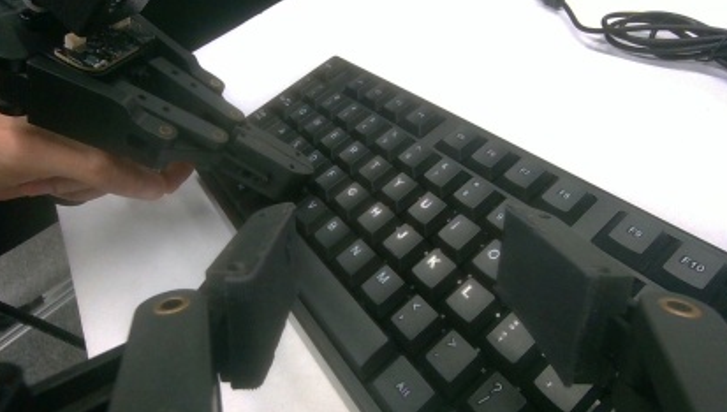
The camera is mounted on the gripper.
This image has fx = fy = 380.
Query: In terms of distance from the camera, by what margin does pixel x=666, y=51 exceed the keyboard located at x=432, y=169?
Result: 32 millimetres, approximately.
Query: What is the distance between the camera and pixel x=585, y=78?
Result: Around 228 millimetres.
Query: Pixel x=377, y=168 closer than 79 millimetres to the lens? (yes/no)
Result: No.
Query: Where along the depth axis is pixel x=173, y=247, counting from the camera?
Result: It's roughly 227 millimetres from the lens.
